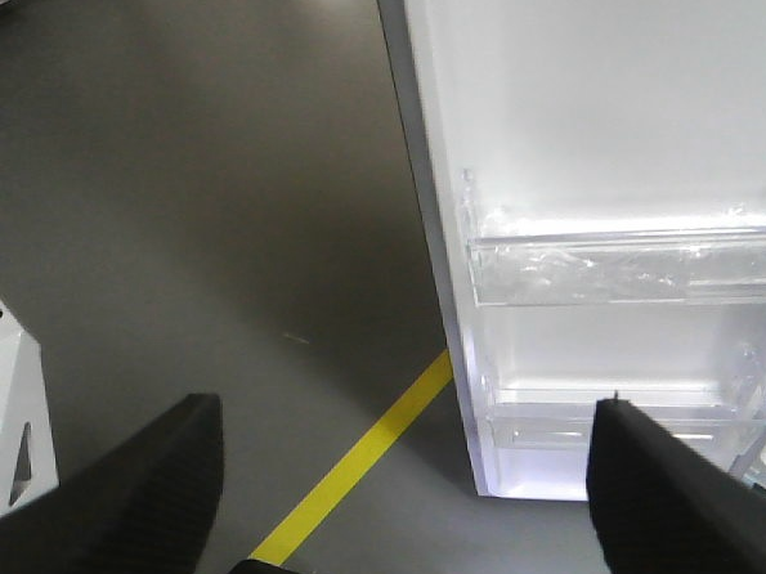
Input: What left-right shift would put the TCP in line with the fridge @ (616, 152)? Tell me briefly.
Output: Approximately 15.3 centimetres right.
Input: How far should the end effector advance along its axis to be level with the fridge @ (616, 152)? Answer in a sentence.
Output: I'd say 36.5 centimetres.
